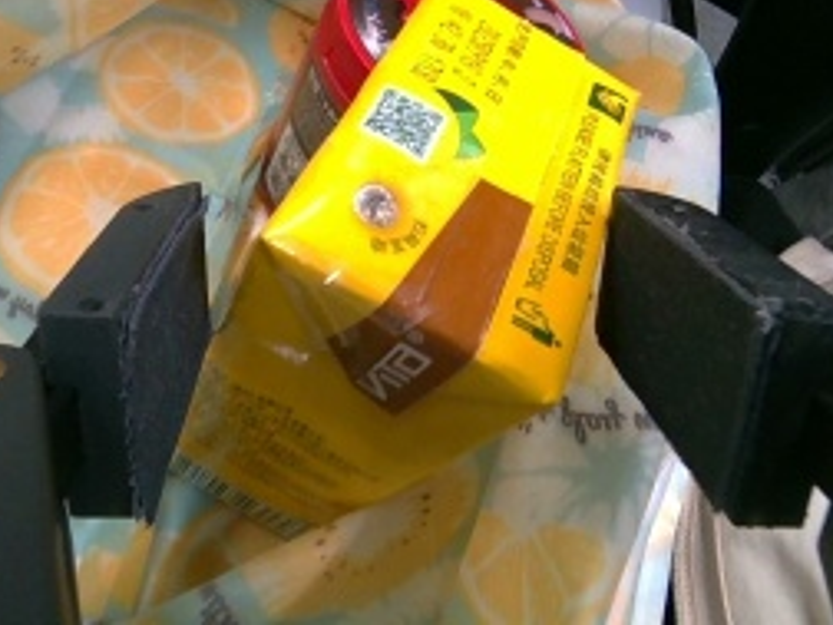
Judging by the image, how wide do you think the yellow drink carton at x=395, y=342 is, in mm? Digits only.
39
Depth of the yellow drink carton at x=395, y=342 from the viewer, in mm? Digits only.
86
